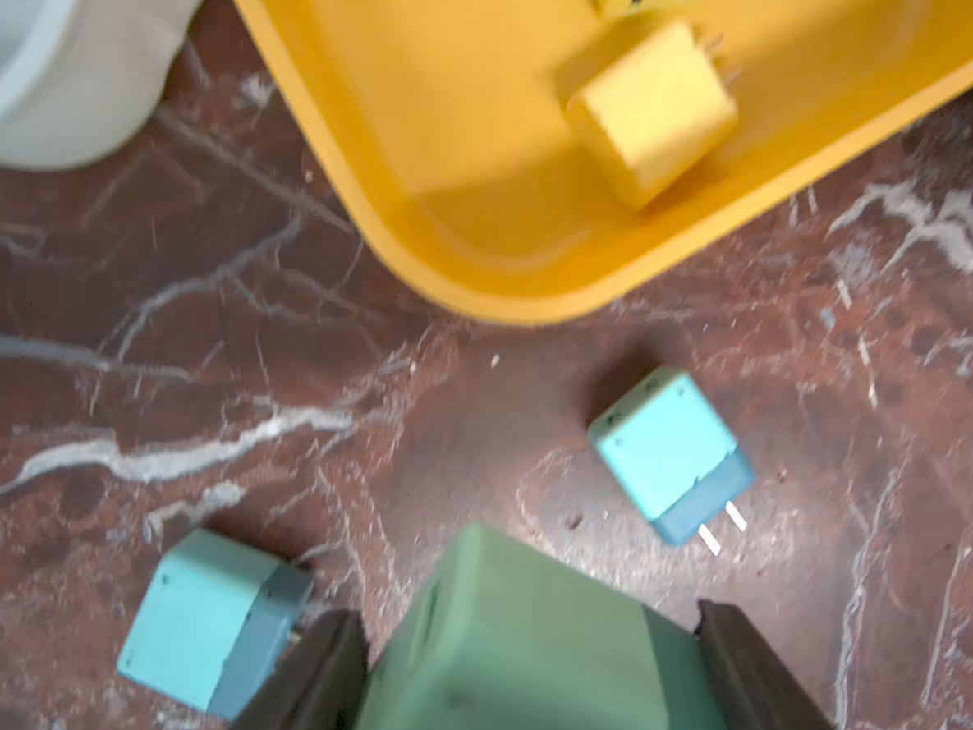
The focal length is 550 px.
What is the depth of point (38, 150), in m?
0.159
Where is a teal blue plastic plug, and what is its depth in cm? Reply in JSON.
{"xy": [666, 444], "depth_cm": 19.0}
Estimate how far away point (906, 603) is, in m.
0.231
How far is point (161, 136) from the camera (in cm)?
19.3
